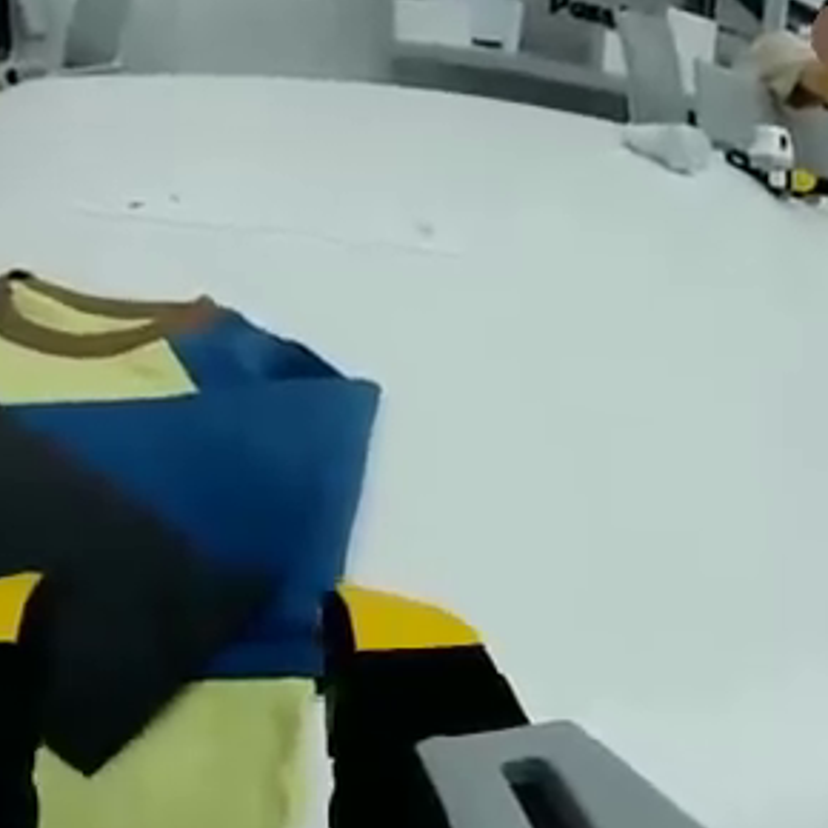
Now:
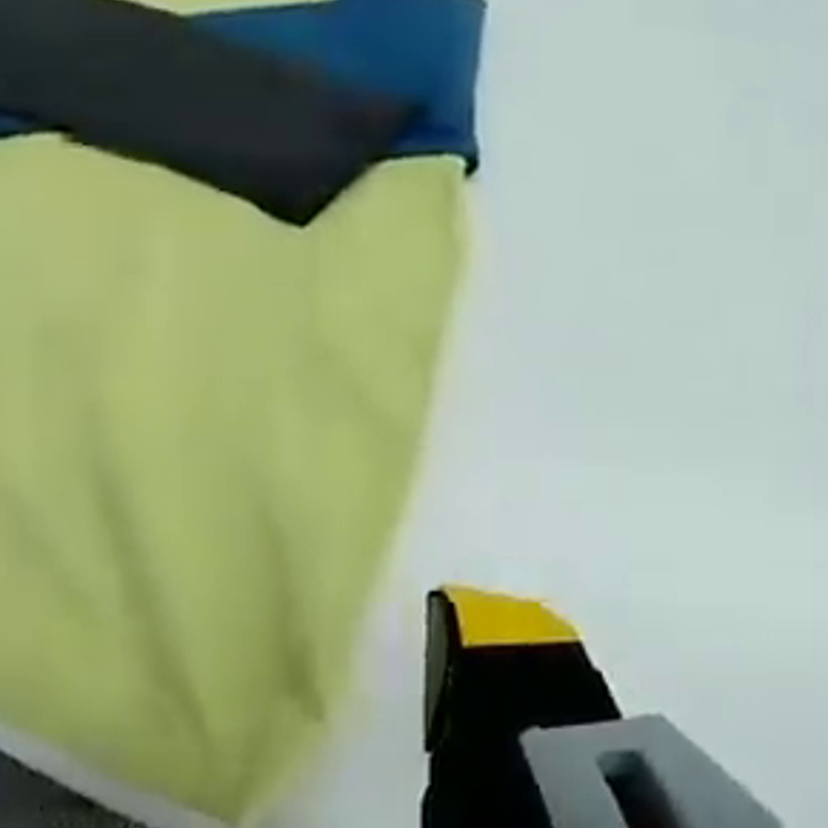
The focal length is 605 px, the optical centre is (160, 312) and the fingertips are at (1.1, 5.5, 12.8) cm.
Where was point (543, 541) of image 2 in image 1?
out of view
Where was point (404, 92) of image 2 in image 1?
[252, 556]
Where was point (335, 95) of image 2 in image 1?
[163, 560]
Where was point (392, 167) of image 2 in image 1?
[217, 691]
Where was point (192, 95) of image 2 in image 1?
out of view
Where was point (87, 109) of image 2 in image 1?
out of view
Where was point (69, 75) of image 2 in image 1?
out of view
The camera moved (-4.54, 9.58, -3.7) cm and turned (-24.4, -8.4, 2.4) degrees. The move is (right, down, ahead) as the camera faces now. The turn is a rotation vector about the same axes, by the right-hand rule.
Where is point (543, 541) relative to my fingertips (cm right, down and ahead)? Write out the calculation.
Same point in image 1: out of view, so can't triangulate
Depth by eye: about 14.0 cm
Right of the camera: about 11.1 cm
Down from the camera: about 6.6 cm
From the fingertips = (right, down, depth) - fingertips = (11.1, 6.6, 14.0) - (1.1, 5.5, 12.8) = (10.0, 1.1, 1.2) cm
Would the fingertips close on that exact spot? no
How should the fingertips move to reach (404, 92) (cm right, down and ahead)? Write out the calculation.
Same point in image 1: (252, 556)
Lens distortion: too large to triangulate
Depth by eye: about 23.7 cm
Right of the camera: about 10.6 cm
Down from the camera: about -9.6 cm
From the fingertips = (right, down, depth) - fingertips = (10.6, -9.6, 23.7) - (1.1, 5.5, 12.8) = (9.5, -15.1, 10.9) cm
Would the fingertips close on that exact spot? no
